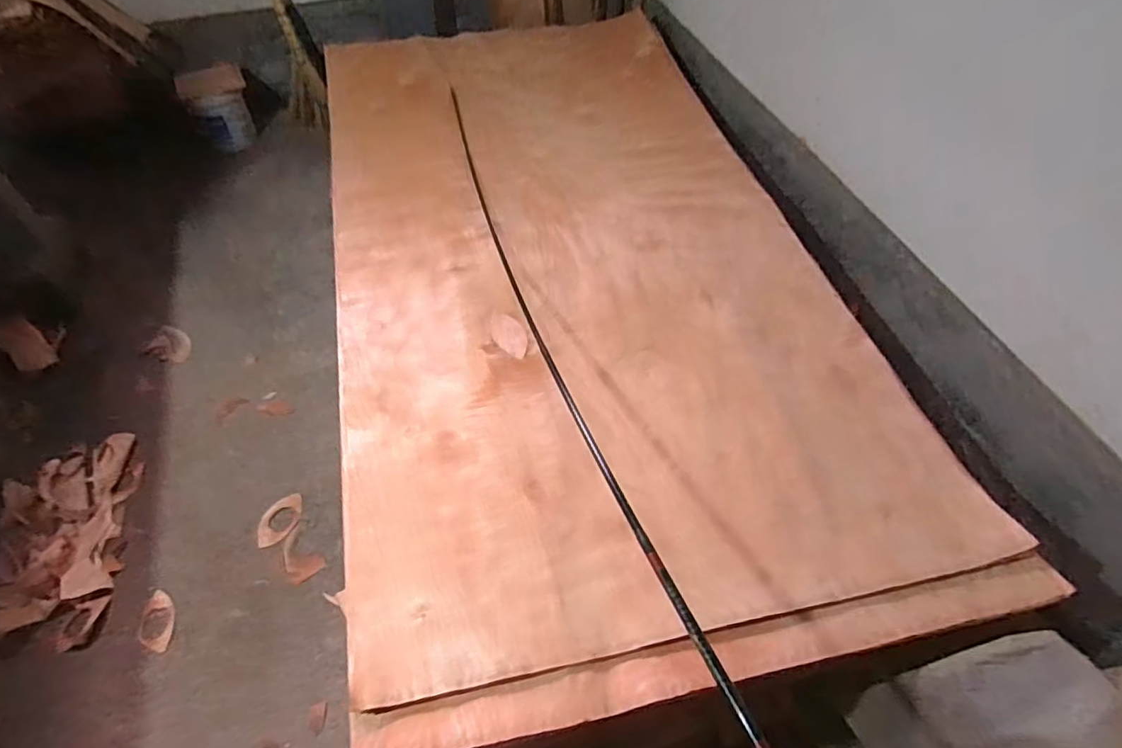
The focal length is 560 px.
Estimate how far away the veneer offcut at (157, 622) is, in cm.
145.1
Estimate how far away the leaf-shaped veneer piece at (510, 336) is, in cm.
144.2
